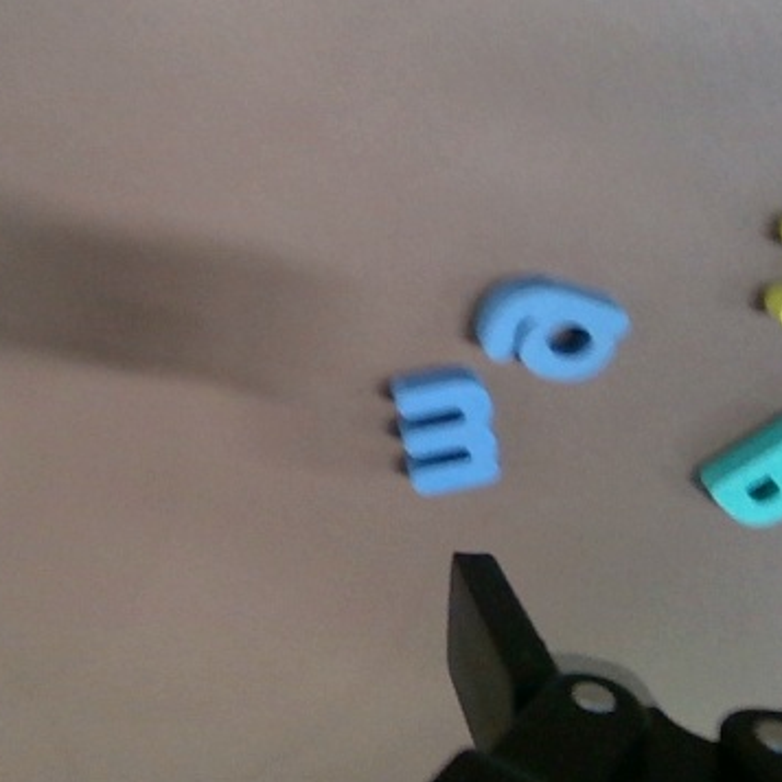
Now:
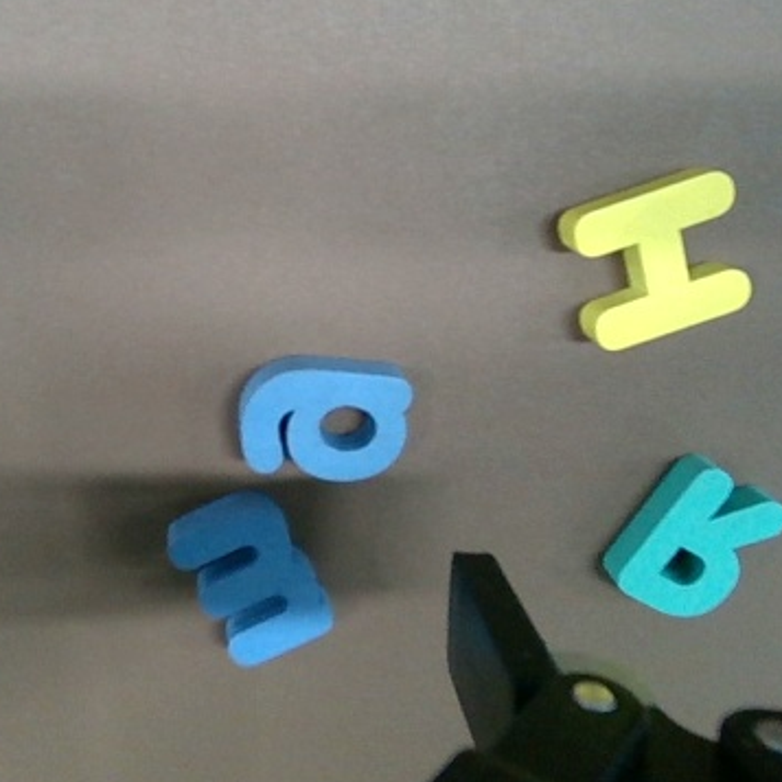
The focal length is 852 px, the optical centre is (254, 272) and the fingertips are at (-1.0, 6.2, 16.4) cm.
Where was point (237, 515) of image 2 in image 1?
[456, 387]
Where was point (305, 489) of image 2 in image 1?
[510, 375]
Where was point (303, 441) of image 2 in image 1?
[531, 341]
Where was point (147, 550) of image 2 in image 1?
[372, 395]
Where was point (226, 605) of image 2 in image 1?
[422, 448]
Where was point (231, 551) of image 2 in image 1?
[442, 410]
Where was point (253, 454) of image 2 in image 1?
[488, 341]
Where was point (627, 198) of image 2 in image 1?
out of view
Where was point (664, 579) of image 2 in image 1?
[745, 494]
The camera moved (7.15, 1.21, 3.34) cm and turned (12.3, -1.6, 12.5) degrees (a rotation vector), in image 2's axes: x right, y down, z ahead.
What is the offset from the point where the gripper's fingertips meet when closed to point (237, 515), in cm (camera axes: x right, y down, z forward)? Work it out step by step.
Same point in image 1: (456, 387)
Lens distortion: small
Corrected for the turn = (456, 387) rotated by (-12.3, 1.6, -12.5) degrees = (534, 529)
Disparity in x = 534 - 237 = 297 px
Pixels from centre = 534 - 254 = 280 px
Depth = (focal length * move right - pixels from centre * move ahead) / disparity = (852 * 7.15 - 280 * 3.34) / 297 = (6091.8 - 935.2) / 297 = 5156.6 / 297 = 17.4 cm
Right of the camera = (x - centre x) * depth / focal length = (237 - 254) * 17.4 / 852 = -0.3 cm
Down from the camera = (y - centre y) * depth / focal length = (515 - 272) * 17.4 / 852 = 5.0 cm
From the fingertips = (right, down, depth) - fingertips = (-0.3, 5.0, 17.4) - (-1.0, 6.2, 16.4) = (0.7, -1.2, 1.0) cm
Is that point where the fingertips would close? maybe
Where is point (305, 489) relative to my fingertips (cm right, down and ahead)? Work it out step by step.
Same point in image 1: (510, 375)
Lens distortion: small
Corrected for the turn = (510, 375) rotated by (-12.3, 1.6, -12.5) degrees = (586, 504)
Disparity in x = 586 - 305 = 281 px
Pixels from centre = 586 - 254 = 332 px
Depth = (focal length * move right - pixels from centre * move ahead) / disparity = (852 * 7.15 - 332 * 3.34) / 281 = (6091.8 - 1108.88) / 281 = 4982.92 / 281 = 17.7 cm
Right of the camera = (x - centre x) * depth / focal length = (305 - 254) * 17.7 / 852 = 1.1 cm
Down from the camera = (y - centre y) * depth / focal length = (489 - 272) * 17.7 / 852 = 4.5 cm
From the fingertips = (right, down, depth) - fingertips = (1.1, 4.5, 17.7) - (-1.0, 6.2, 16.4) = (2.1, -1.7, 1.3) cm
Is that point where the fingertips would close? maybe
